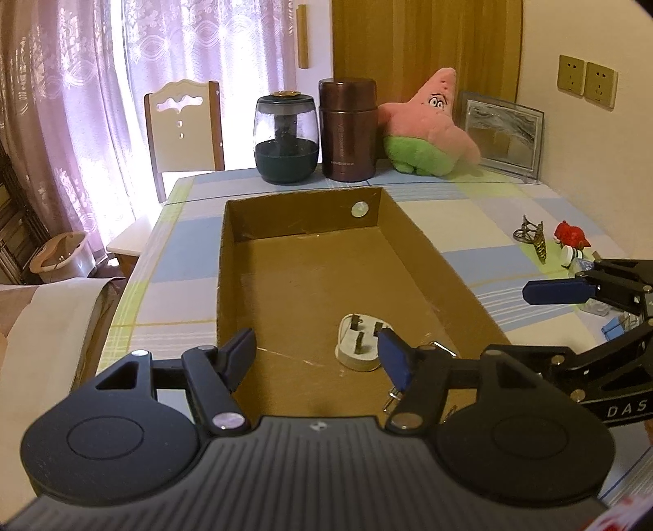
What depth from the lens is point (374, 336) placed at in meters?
0.263

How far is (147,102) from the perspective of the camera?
3.361 feet

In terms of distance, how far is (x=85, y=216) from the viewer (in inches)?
54.62

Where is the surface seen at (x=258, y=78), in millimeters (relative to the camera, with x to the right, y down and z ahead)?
(-274, -838, 1216)

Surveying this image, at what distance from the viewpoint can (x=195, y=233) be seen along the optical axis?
0.432 metres

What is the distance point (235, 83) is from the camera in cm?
122.0

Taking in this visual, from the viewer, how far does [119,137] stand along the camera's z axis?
1184 millimetres

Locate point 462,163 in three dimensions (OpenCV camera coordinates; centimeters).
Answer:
(34.2, -22.6, 64.1)

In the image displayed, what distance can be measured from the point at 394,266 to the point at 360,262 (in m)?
0.043

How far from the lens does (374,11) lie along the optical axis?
1.496 feet

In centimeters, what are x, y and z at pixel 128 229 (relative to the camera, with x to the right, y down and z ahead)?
(-79.3, -12.4, 109.5)

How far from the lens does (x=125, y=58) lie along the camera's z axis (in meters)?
0.972

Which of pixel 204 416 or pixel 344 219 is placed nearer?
pixel 204 416

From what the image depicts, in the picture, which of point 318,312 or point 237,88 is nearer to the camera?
point 318,312

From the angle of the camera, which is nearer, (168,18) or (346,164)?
(346,164)

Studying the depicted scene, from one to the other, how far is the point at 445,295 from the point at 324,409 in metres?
0.160

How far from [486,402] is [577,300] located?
166 millimetres

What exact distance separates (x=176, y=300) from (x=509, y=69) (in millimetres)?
872

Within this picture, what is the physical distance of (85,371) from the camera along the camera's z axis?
0.549 metres

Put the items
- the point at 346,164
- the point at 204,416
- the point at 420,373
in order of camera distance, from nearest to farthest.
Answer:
the point at 204,416 < the point at 420,373 < the point at 346,164

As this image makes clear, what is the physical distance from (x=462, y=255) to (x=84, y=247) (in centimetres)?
179.8

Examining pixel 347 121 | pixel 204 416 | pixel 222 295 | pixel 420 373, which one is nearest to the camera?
pixel 204 416

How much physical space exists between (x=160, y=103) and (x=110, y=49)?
18.46 inches
